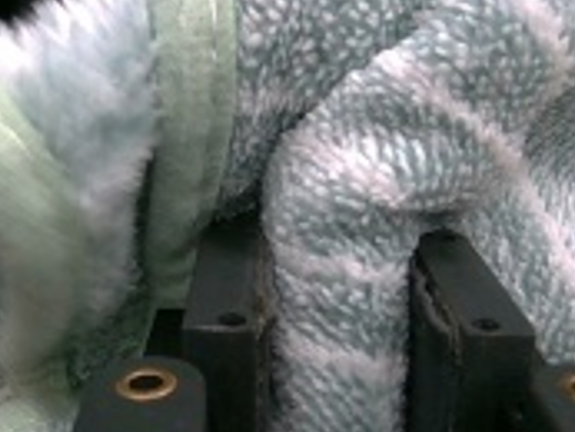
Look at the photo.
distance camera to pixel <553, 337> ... 0.099 meters
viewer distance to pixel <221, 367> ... 0.072 meters
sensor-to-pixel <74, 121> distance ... 0.085 meters
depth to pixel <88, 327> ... 0.095 meters
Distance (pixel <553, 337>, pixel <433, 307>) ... 0.026 meters
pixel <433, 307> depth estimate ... 0.082 meters
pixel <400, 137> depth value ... 0.088 meters
